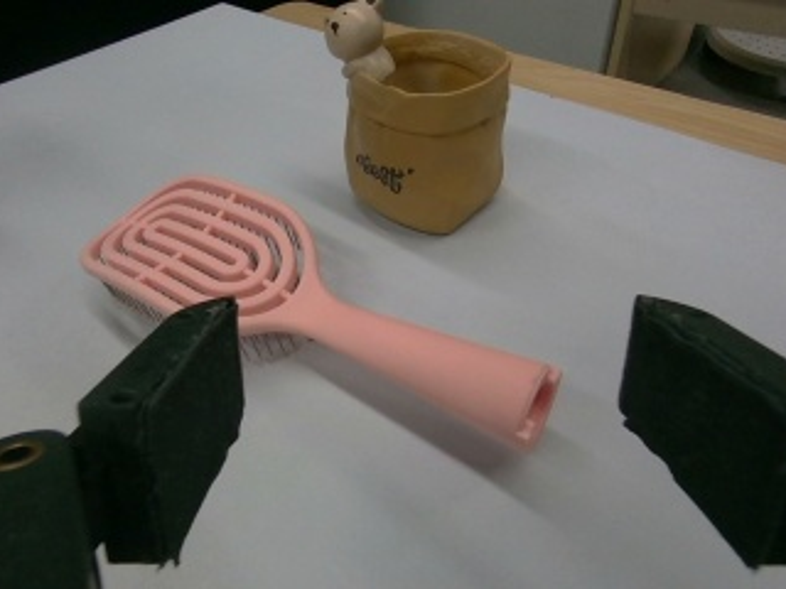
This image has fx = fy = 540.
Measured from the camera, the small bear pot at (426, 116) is 229 millimeters away.
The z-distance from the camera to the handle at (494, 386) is 169 millimeters.
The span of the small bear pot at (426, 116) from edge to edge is 75 millimeters.
